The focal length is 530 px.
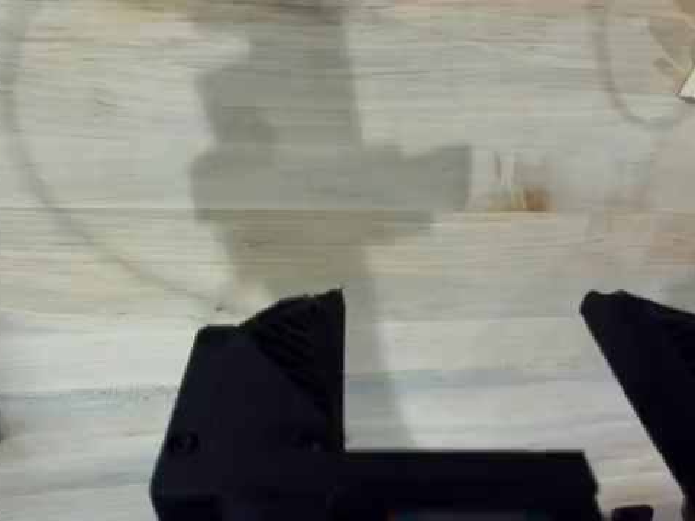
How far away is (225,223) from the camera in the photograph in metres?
0.370

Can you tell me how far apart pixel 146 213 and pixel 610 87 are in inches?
13.58

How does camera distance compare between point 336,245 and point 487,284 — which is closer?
point 336,245

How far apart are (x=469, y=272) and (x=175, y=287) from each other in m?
0.225

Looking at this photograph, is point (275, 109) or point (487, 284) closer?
point (275, 109)

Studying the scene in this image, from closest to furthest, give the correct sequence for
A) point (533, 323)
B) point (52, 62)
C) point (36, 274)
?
point (52, 62), point (36, 274), point (533, 323)

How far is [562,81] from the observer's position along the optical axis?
38.2cm

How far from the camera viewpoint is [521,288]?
0.436 metres

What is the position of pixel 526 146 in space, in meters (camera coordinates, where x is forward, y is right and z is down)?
(0.394, 0.133, -0.084)

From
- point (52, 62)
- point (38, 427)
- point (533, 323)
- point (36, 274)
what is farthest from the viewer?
point (533, 323)

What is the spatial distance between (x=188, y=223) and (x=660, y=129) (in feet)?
1.193

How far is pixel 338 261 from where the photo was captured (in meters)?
0.396

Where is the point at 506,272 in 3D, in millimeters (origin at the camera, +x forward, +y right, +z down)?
(427, 128, 10)

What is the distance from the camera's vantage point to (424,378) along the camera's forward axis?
0.447m

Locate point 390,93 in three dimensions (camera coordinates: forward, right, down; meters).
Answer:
(0.361, 0.029, -0.114)

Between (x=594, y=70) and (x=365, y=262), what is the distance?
217 millimetres

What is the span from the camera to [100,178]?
344 millimetres

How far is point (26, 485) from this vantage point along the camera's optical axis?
16.06 inches

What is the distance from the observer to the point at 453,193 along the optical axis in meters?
0.395

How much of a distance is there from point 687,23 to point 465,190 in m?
0.198

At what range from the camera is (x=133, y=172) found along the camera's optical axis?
1.137 ft

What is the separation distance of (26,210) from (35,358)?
10.9 cm
